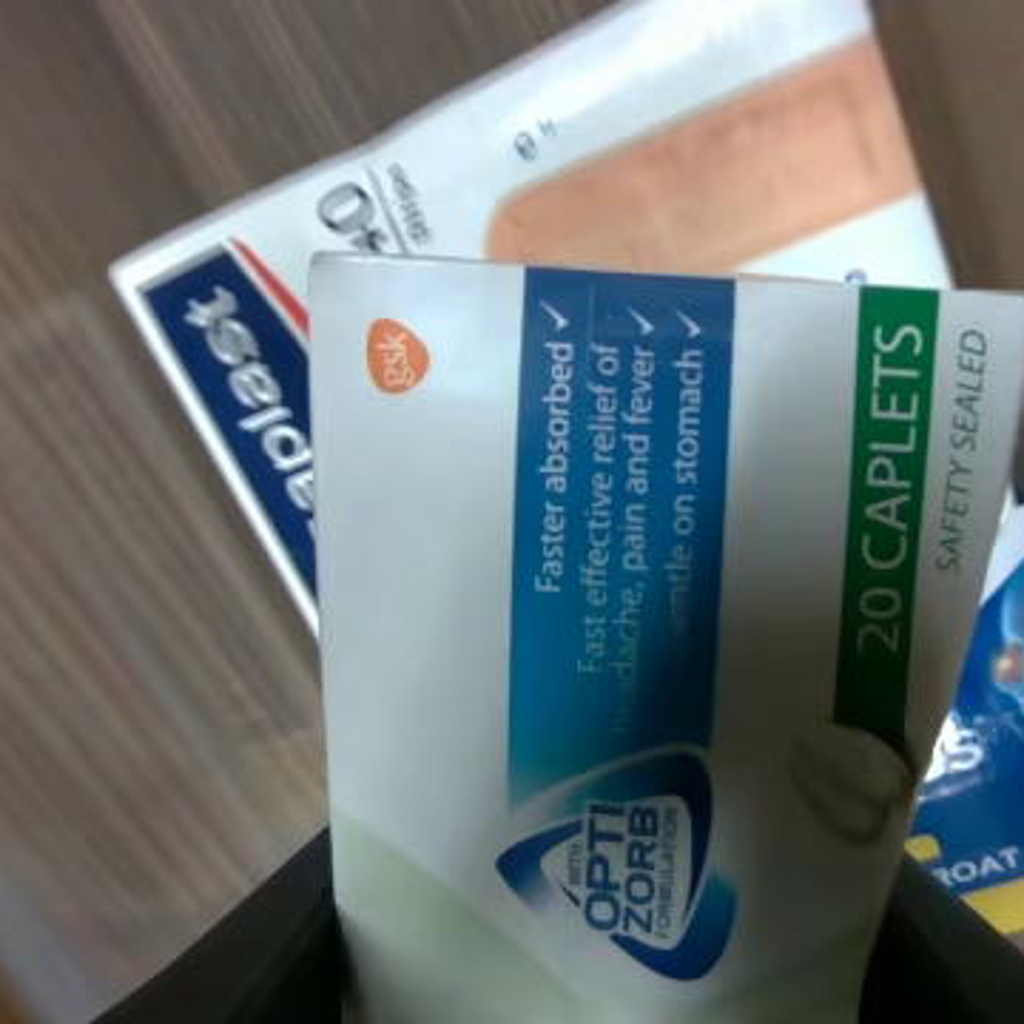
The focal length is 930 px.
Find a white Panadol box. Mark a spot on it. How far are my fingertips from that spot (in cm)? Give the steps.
Where the fingertips would meet: at (620, 848), depth ≈ 9.5 cm
White Panadol box: at (661, 484), depth ≈ 6.7 cm
Ahead = object depth - fingertip depth = 6.7 - 9.5 = -2.8 cm
Right of the fingertips ≈ 0.3 cm
Down from the fingertips ≈ -3.7 cm
Total distance = sqrt(ahead^2 + right^2 + down^2) = sqrt((-2.8)^2 + 0.3^2 + (-3.7)^2) = 4.6 cm
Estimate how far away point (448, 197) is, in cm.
11.4
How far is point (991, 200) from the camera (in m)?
0.15
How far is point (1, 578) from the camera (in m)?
0.19
